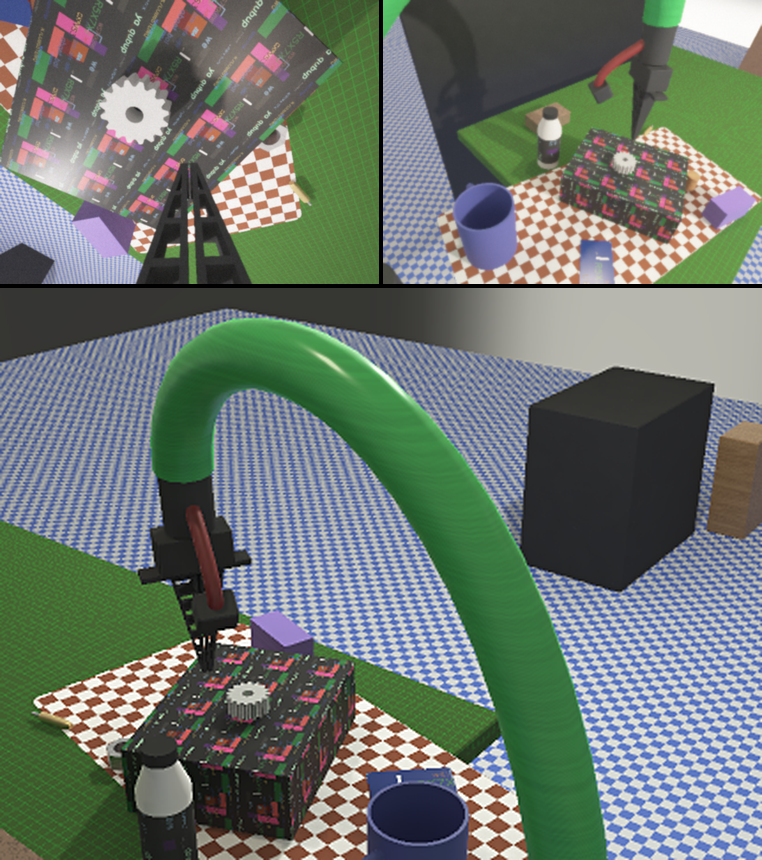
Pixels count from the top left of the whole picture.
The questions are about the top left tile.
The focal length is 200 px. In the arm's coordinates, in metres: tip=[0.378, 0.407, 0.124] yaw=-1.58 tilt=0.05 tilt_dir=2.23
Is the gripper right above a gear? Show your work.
Gear: at (132, 117)
Where the gripper would land: (189, 136)
Error right in the image: about -0.036 m
Error up in the image: about 0.022 m
Image right, in the arm's axes = (cos(yaw), sin(yaw)) = (cos(-1.58), sin(-1.58)) = (-0.009, -1.000)
Image up, in the arm's axes = (-sin(yaw), cos(yaw)) = (1.000, -0.009)
Move = error right * image right + error up * image up = -0.036 * (-0.009, -1.000) + 0.022 * (1.000, -0.009) = (0.022, 0.036) m
New position = tip + move = (0.378, 0.407) + (0.022, 0.036) = (0.400, 0.443) m
Length of the move = sqrt(0.022^2 + 0.036^2) = 0.042 m
Lined up (within 0.02 m)? 0.042 >= 0.02, so no
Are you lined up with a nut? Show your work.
Nut: at (274, 138)
Where the gripper would land: (189, 136)
Error right in the image: about 0.092 m
Error up in the image: about -0.040 m
Image right, in the arm's axes = (cos(yaw), sin(yaw)) = (cos(-1.58), sin(-1.58)) = (-0.009, -1.000)
Image up, in the arm's axes = (-sin(yaw), cos(yaw)) = (1.000, -0.009)
Move = error right * image right + error up * image up = 0.092 * (-0.009, -1.000) + (-0.040) * (1.000, -0.009) = (-0.041, -0.092) m
New position = tip + move = (0.378, 0.407) + (-0.041, -0.092) = (0.337, 0.315) m
Length of the move = sqrt((-0.041)^2 + (-0.092)^2) = 0.101 m
Lined up (within 0.02 m)? 0.101 >= 0.02, so no
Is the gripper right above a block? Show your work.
Block: at (104, 229)
Where the gripper would land: (189, 136)
Error right in the image: about -0.111 m
Error up in the image: about -0.147 m
Image right, in the arm's axes = (cos(yaw), sin(yaw)) = (cos(-1.58), sin(-1.58)) = (-0.009, -1.000)
Image up, in the arm's axes = (-sin(yaw), cos(yaw)) = (1.000, -0.009)
Move = error right * image right + error up * image up = -0.111 * (-0.009, -1.000) + (-0.147) * (1.000, -0.009) = (-0.146, 0.112) m
New position = tip + move = (0.378, 0.407) + (-0.146, 0.112) = (0.232, 0.519) m
Length of the move = sqrt((-0.146)^2 + 0.112^2) = 0.184 m
Lined up (within 0.02 m)? 0.184 >= 0.02, so no
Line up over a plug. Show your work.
Plug: at (300, 192)
Where the gripper would land: (189, 136)
Error right in the image: about 0.141 m
Error up in the image: about -0.123 m
Image right, in the arm's axes = (cos(yaw), sin(yaw)) = (cos(-1.58), sin(-1.58)) = (-0.009, -1.000)
Image up, in the arm's axes = (-sin(yaw), cos(yaw)) = (1.000, -0.009)
Move = error right * image right + error up * image up = 0.141 * (-0.009, -1.000) + (-0.123) * (1.000, -0.009) = (-0.124, -0.140) m
New position = tip + move = (0.378, 0.407) + (-0.124, -0.140) = (0.254, 0.267) m
Length of the move = sqrt((-0.124)^2 + (-0.140)^2) = 0.187 m
Already lined up (within 0.02 m)? 0.187 >= 0.02, so no
